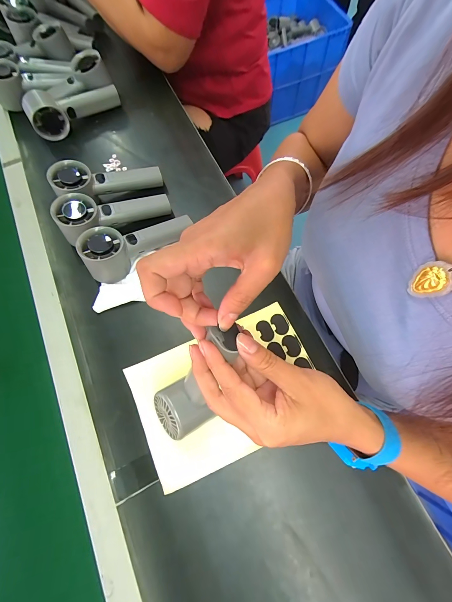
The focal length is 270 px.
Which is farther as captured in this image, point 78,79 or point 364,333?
point 78,79

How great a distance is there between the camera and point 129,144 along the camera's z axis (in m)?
0.493

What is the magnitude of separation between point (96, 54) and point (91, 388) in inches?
21.76

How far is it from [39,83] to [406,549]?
2.832ft

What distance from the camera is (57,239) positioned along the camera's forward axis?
41.0 centimetres

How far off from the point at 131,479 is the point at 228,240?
0.980 ft

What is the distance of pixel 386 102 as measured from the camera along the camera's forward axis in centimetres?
18.0

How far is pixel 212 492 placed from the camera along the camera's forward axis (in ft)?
0.983

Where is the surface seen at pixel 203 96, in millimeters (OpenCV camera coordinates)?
(-52, -475, 624)

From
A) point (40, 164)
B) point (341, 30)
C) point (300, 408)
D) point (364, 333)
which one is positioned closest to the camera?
point (300, 408)

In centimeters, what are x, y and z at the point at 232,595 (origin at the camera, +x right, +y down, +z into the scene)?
(0.7, 29.9, 27.2)

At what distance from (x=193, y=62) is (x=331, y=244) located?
0.567m

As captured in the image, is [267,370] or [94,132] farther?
[94,132]

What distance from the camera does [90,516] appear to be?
28.6 centimetres

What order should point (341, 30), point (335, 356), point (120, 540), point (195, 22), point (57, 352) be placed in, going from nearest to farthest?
1. point (120, 540)
2. point (57, 352)
3. point (335, 356)
4. point (195, 22)
5. point (341, 30)

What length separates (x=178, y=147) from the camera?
0.489 m

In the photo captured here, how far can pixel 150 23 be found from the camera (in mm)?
433

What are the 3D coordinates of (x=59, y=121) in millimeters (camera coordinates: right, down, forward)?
(-286, -309, 461)

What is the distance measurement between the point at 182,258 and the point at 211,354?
7.7 centimetres

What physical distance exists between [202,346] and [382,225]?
16.0cm

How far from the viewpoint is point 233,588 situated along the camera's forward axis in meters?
0.274

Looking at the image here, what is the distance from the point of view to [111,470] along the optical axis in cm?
30.9

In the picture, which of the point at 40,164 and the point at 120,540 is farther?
the point at 40,164
